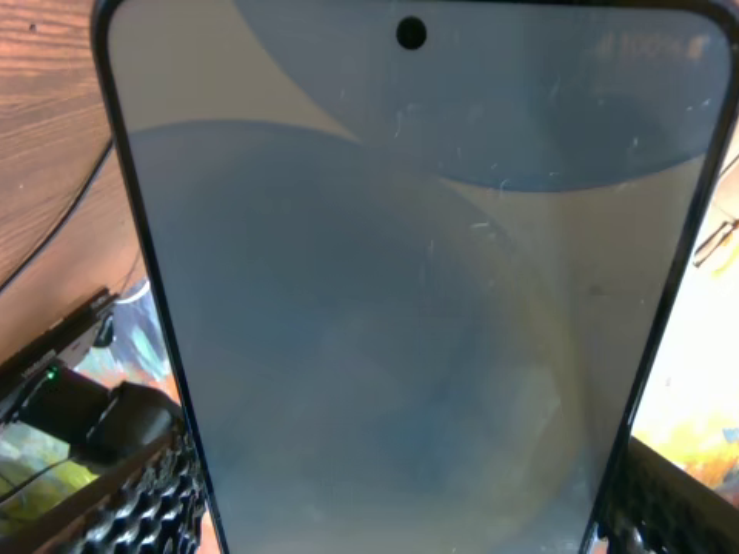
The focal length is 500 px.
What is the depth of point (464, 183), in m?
0.063
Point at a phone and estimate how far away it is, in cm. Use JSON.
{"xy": [421, 168], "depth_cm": 6.3}
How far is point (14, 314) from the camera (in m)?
0.435
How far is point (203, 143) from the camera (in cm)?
6.4
